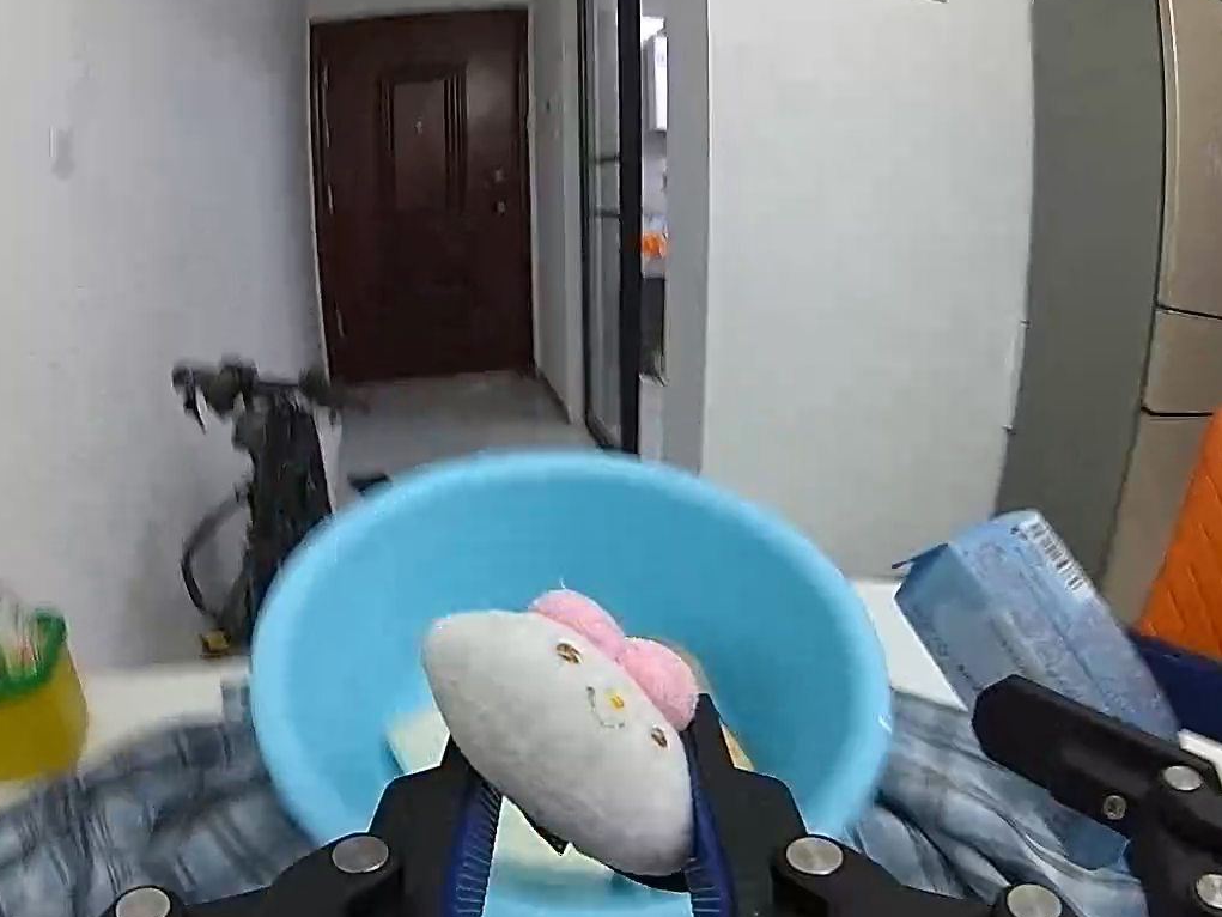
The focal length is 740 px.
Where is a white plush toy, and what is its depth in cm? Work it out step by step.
Pixel: (569, 712)
Opposite edges: (430, 631), (689, 789)
Size in the image = √((689 - 430)² + (789 - 631)²) = 303 px
Physical size ≈ 4.1 cm
Depth = focal length · physical size / size in the image = 740 · 4.1 / 303 = 10.0 cm
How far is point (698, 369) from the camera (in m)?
1.674
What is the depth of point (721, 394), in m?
1.672
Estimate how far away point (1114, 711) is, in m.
0.128
